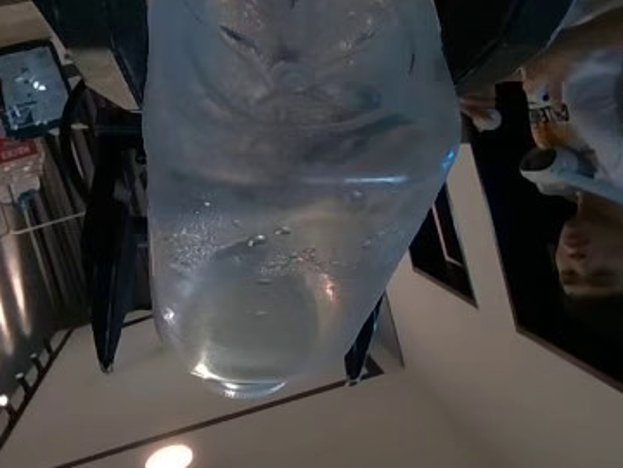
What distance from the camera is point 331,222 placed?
4.13 inches

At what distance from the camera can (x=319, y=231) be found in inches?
4.20

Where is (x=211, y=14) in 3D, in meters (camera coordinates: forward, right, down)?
(0.099, -0.015, -0.033)

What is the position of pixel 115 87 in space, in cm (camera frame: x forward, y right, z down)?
(9.2, -2.7, -2.0)

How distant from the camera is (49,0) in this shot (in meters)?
0.071

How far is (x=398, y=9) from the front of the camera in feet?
0.339

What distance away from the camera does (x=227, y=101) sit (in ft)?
0.314

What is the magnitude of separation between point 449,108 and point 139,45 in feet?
0.147

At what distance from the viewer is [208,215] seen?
0.105m

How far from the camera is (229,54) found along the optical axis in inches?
3.81

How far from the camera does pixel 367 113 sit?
3.81 inches

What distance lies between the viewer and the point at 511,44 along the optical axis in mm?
89

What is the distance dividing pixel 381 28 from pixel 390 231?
0.103ft

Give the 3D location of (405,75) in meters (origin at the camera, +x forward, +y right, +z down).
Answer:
(0.100, 0.013, -0.023)
